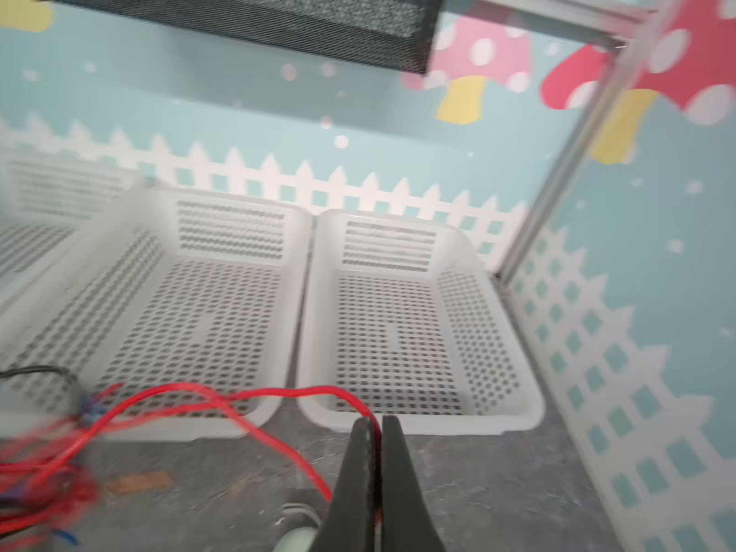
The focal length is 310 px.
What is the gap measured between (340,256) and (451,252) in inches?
7.98

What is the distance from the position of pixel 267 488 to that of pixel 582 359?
46.8cm

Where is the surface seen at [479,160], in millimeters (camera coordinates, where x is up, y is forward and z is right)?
(194, 541, 200)

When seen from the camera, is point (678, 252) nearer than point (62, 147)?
Yes

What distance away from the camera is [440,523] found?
33.3 cm

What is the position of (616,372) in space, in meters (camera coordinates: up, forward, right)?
(-0.123, 0.419, 0.342)

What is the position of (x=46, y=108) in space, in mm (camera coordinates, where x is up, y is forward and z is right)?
(244, 486, -498)

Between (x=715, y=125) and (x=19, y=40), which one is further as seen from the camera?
(x=19, y=40)

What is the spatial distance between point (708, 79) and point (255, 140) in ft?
2.00

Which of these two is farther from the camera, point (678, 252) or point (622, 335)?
point (622, 335)

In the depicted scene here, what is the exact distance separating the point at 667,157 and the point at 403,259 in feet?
1.28

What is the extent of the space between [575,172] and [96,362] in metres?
0.74

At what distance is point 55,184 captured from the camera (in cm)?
50.8

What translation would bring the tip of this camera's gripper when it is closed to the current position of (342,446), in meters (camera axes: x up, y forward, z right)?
(-0.138, 0.273, -0.032)

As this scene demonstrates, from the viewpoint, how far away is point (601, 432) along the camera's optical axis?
0.43 m

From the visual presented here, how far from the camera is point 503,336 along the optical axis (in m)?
0.40

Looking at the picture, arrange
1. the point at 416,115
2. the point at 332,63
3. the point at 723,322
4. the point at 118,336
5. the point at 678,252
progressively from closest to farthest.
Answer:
1. the point at 723,322
2. the point at 678,252
3. the point at 118,336
4. the point at 332,63
5. the point at 416,115

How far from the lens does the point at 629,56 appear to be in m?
0.41

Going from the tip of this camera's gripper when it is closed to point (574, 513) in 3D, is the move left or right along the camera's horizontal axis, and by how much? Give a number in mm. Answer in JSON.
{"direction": "right", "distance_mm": 237}

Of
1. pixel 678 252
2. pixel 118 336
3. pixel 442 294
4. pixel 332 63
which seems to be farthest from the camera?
pixel 442 294

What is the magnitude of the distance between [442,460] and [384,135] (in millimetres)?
455

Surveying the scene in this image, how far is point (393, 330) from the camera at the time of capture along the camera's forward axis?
0.49 meters

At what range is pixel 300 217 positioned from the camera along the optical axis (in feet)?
1.69

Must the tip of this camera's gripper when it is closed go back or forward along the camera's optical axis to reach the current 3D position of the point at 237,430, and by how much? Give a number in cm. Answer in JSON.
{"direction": "forward", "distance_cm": 17.1}

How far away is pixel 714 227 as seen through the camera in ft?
1.05

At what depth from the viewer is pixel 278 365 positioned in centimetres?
31.2

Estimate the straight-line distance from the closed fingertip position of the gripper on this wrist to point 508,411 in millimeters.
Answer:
325
